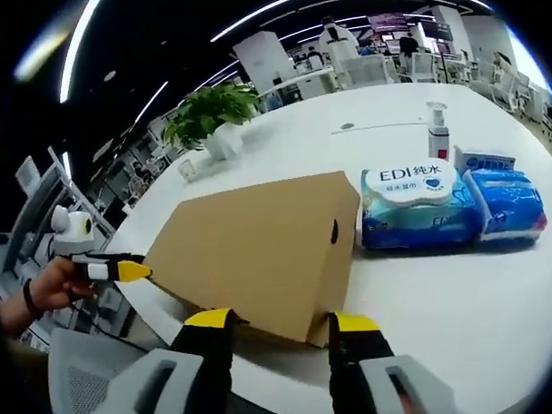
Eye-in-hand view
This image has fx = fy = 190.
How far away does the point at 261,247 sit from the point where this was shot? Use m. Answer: Approx. 0.142 m
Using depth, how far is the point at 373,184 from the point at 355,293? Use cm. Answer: Approx. 11.7 cm
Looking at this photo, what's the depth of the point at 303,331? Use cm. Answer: Approx. 8.5 cm
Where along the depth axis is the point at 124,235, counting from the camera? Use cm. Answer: Approx. 81.5 cm
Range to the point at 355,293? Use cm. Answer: Approx. 17.2 cm
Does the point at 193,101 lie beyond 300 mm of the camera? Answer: Yes
